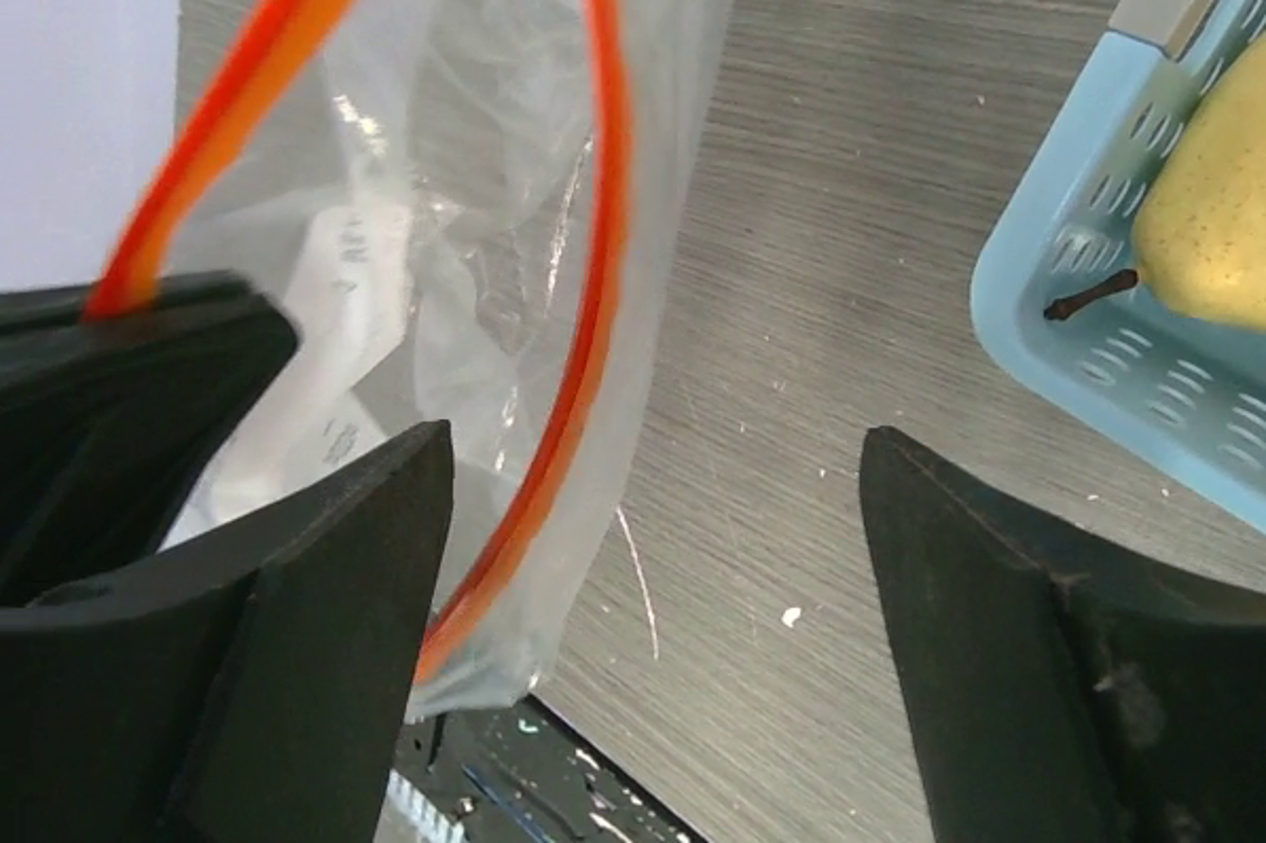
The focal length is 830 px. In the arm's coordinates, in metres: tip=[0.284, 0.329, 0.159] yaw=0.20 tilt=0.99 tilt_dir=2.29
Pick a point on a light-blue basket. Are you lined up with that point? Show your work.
Light-blue basket: pixel (1239, 414)
Going straight down, the gripper lands at: (932, 377)
Gap right in the image ≈ 0.083 m
Gap up in the image ≈ 0.000 m
Image right, in the arm's axes = (cos(yaw), sin(yaw)) = (cos(0.20), sin(0.20)) = (0.980, 0.199)
Image up, in the arm's axes = (-sin(yaw), cos(yaw)) = (-0.199, 0.980)
Move = gap right × image right + gap up × image up = 0.083 × (0.980, 0.199) + 0.000 × (-0.199, 0.980) = (0.081, 0.017) m
Target = tip + move = (0.284, 0.329) + (0.081, 0.017) = (0.365, 0.346) m
Distance to move = √(0.081² + 0.017²) = 0.083 m
Lined up (within 0.02 m)? 0.083 ≥ 0.02, so no
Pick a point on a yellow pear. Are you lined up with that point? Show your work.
Yellow pear: pixel (1243, 227)
Going straight down, the gripper lands at: (932, 377)
Gap right in the image ≈ 0.084 m
Gap up in the image ≈ 0.038 m
Image right, in the arm's axes = (cos(yaw), sin(yaw)) = (cos(0.20), sin(0.20)) = (0.980, 0.199)
Image up, in the arm's axes = (-sin(yaw), cos(yaw)) = (-0.199, 0.980)
Move = gap right × image right + gap up × image up = 0.084 × (0.980, 0.199) + 0.038 × (-0.199, 0.980) = (0.075, 0.054) m
Target = tip + move = (0.284, 0.329) + (0.075, 0.054) = (0.359, 0.383) m
Distance to move = √(0.075² + 0.054²) = 0.092 m
Lined up (within 0.02 m)? 0.092 ≥ 0.02, so no
